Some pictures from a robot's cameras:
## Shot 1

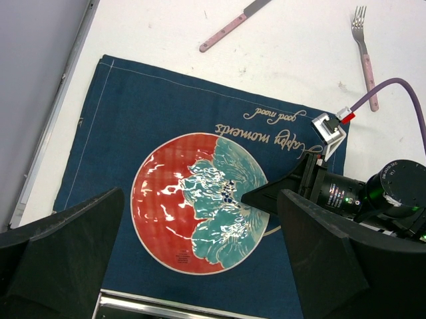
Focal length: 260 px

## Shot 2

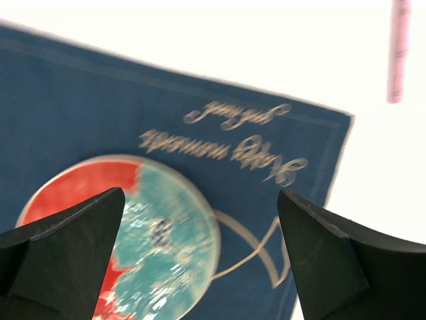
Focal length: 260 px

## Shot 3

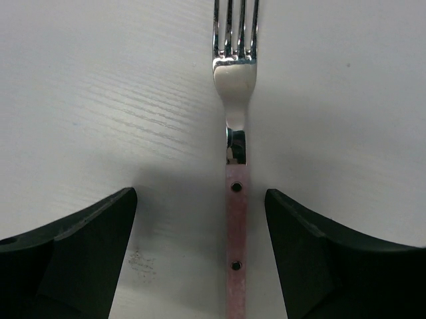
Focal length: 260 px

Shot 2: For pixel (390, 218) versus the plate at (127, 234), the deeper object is pixel (390, 218).
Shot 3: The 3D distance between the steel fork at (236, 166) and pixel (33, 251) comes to 10.1 centimeters.
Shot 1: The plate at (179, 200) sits 41.0 centimeters from the camera.
